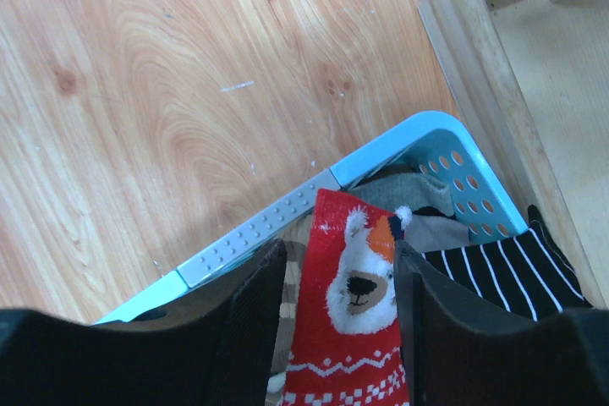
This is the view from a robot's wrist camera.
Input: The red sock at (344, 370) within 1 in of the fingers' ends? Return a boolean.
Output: False
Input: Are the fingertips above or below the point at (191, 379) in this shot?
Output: Above
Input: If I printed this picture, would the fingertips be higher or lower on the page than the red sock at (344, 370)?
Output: Higher
